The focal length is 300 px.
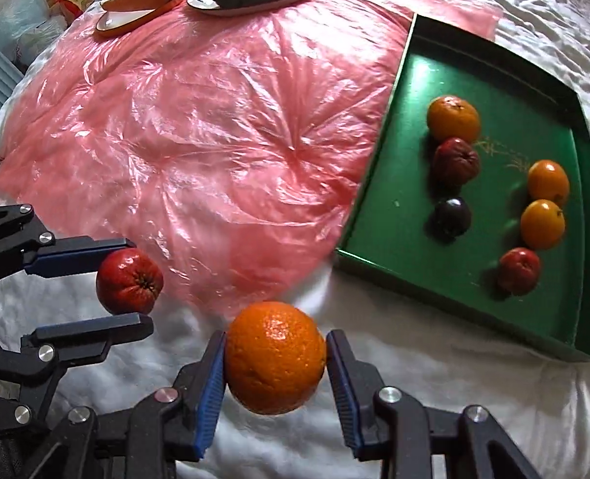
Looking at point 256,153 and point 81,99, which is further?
point 81,99

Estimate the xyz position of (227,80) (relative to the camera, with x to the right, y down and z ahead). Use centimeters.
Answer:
(-5.9, -14.7, 24.4)

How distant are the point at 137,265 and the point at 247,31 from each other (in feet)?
0.953

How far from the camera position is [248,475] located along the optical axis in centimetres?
14.8

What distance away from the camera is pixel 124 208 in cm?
20.6

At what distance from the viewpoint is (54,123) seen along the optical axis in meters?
0.261

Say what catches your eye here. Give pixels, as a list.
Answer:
- carrot (135, 6)
- green tray (403, 78)

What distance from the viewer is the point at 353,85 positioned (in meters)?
0.230

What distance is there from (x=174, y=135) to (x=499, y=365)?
305mm

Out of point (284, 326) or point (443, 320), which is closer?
point (284, 326)

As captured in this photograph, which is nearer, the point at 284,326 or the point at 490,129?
the point at 284,326

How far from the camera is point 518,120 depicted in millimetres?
223

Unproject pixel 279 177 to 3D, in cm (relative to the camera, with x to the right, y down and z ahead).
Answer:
(-1.1, -4.3, 20.6)

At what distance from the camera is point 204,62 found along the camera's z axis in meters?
0.260

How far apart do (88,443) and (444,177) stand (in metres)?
0.236

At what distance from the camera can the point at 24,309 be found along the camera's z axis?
0.188 metres

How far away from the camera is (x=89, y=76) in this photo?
1.004ft

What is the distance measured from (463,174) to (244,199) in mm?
152
